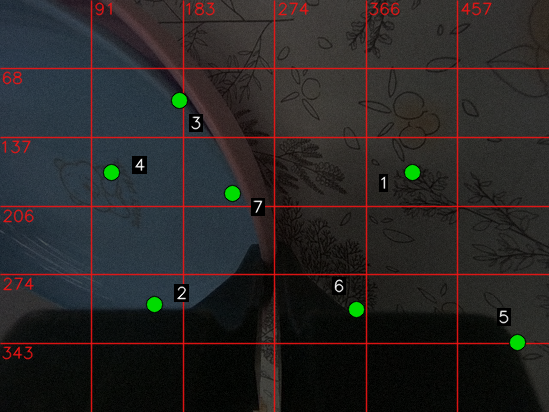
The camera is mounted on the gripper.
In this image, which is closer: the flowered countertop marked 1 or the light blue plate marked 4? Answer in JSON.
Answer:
{"value": "flowered countertop"}
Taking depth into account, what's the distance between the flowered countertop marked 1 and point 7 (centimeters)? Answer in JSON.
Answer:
{"value_cm": 6.9}
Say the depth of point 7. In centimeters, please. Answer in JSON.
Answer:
{"value_cm": 13.8}
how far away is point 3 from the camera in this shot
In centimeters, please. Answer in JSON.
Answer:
{"value_cm": 10.6}
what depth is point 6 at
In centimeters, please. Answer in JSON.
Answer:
{"value_cm": 14.4}
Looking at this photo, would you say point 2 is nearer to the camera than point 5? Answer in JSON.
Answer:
{"value": false}
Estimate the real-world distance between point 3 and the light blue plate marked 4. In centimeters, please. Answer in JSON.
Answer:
{"value_cm": 7.1}
